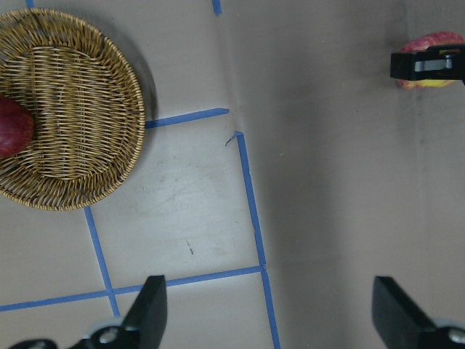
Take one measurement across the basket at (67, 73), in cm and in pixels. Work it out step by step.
Actual span ≈ 24.1 cm
Edges: (72, 15), (72, 209)
Apparent span = 209 − 15 = 194 px
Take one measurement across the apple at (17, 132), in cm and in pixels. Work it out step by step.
Actual span ≈ 6.2 cm
Edges: (17, 102), (17, 153)
Apparent span = 153 − 102 = 51 px
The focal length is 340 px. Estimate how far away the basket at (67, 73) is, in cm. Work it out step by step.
Depth = focal length × actual span ÷ apparent span = 340 × 24.1 ÷ 194 = 42.2 cm
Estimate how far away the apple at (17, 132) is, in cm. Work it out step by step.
Depth = focal length × actual span ÷ apparent span = 340 × 6.2 ÷ 51 = 41.3 cm
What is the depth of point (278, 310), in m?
0.51
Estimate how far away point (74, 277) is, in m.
0.51
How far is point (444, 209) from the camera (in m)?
0.47
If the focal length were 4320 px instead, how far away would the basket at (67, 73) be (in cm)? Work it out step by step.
Depth = focal length × actual span ÷ apparent span = 4320 × 24.1 ÷ 194 = 536.7 cm
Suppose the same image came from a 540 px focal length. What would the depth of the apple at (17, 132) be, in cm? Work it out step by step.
Depth = focal length × actual span ÷ apparent span = 540 × 6.2 ÷ 51 = 65.6 cm
